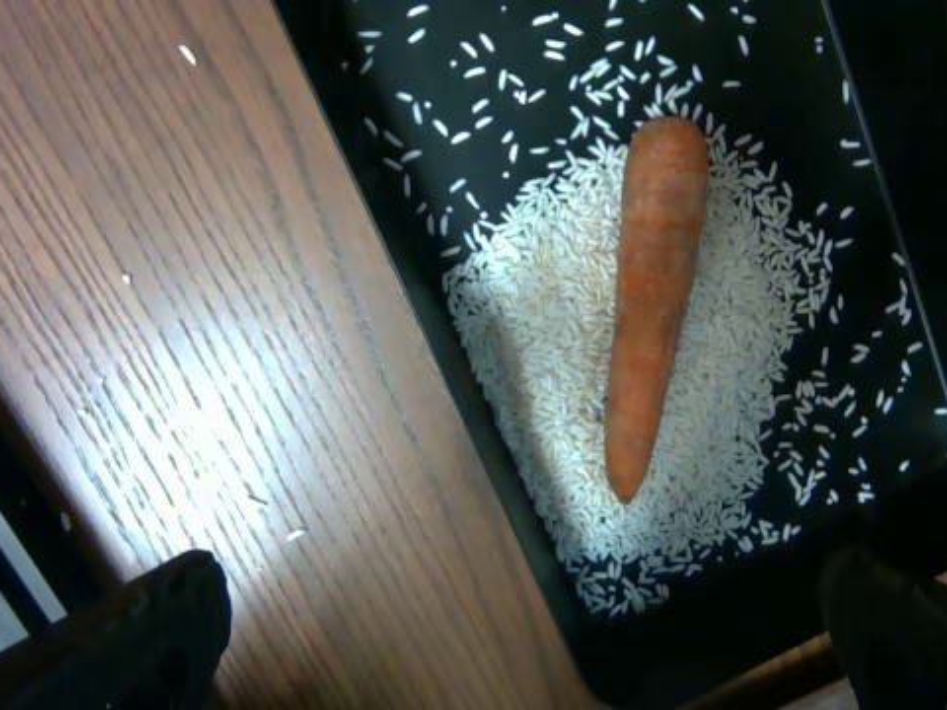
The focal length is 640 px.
Q: The carrot would end up on which side, left or right, if the picture were turned through 180°?
A: left
Q: Which thirds line could the carrot reach without crossing the centre of the frame: right or left?
A: right
